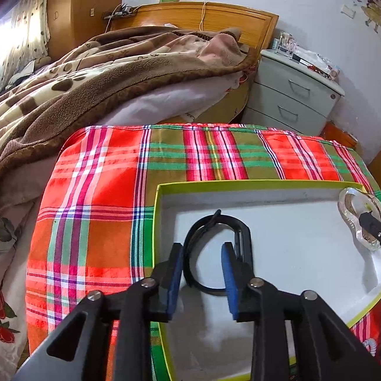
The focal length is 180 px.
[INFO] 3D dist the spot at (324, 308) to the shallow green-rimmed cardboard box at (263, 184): 0.121 m
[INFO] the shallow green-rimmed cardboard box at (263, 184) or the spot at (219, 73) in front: the shallow green-rimmed cardboard box at (263, 184)
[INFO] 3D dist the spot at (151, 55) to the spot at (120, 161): 0.706 m
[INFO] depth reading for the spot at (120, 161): 0.184 m
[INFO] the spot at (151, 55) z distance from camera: 0.611 m
